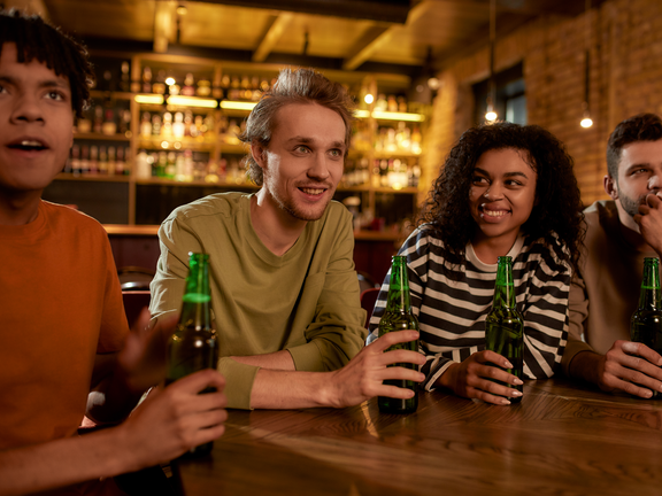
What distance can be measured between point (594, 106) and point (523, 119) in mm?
1178

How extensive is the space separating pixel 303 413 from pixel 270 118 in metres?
0.74

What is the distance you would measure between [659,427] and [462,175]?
77 cm

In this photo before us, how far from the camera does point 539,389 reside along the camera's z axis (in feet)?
3.61

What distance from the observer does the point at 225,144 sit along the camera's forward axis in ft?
19.6

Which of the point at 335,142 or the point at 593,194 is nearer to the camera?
the point at 335,142

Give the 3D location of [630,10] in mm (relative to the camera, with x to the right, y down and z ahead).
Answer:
(2210, -1751, 4205)

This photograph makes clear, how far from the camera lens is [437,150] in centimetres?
648

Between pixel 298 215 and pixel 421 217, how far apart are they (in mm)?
487

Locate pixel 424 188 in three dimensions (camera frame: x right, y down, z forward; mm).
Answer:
(1092, -689, 6711)

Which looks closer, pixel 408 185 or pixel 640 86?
pixel 640 86

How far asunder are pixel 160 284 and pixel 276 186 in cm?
35

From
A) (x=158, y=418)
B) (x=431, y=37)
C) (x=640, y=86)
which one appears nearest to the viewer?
(x=158, y=418)

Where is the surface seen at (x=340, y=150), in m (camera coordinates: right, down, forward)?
(0.02, -0.23, 1.38)

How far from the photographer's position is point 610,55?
4.39 meters

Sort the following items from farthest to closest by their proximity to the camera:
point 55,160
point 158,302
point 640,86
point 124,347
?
point 640,86
point 158,302
point 124,347
point 55,160

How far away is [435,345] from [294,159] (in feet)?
1.76

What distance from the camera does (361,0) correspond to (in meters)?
4.44

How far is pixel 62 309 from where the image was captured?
89cm

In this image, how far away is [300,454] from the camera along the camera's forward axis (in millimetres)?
744

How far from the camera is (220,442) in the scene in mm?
781

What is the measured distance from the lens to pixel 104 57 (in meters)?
5.98
